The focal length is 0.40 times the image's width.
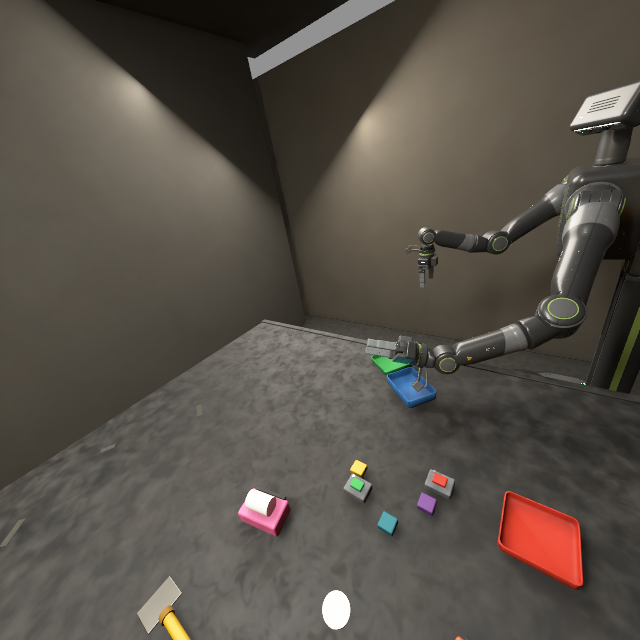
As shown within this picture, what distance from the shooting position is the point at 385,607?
0.43 m

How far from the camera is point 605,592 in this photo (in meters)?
0.40

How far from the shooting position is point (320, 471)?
2.122 ft

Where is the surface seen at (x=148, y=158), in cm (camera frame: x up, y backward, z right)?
(96.6, -166.8, -102.6)

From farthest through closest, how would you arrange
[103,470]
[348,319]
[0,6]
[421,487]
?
[348,319] → [0,6] → [103,470] → [421,487]

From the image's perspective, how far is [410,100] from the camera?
176.0 centimetres

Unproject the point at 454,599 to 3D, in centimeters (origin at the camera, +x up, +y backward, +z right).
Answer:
(-42.4, -42.4, 20.4)

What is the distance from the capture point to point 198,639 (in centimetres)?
43.3

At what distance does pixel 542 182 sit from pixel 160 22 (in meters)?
2.38

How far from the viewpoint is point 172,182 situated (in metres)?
1.79

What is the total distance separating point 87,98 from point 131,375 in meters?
1.51

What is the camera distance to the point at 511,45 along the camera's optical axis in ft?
4.64

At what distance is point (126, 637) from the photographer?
17.71 inches

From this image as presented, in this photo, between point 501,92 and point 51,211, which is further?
point 501,92

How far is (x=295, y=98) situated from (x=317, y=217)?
35.16 inches

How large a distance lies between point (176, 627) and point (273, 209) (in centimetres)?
253.5

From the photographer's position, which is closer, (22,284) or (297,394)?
(297,394)

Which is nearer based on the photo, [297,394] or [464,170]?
[297,394]

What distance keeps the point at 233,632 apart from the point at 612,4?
243.0 cm

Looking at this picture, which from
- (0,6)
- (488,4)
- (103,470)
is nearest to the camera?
(103,470)

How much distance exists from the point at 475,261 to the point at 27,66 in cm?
261.0

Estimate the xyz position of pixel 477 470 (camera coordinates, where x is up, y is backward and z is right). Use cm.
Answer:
(-31.7, -58.7, 33.2)

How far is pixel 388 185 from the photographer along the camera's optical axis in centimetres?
207.3
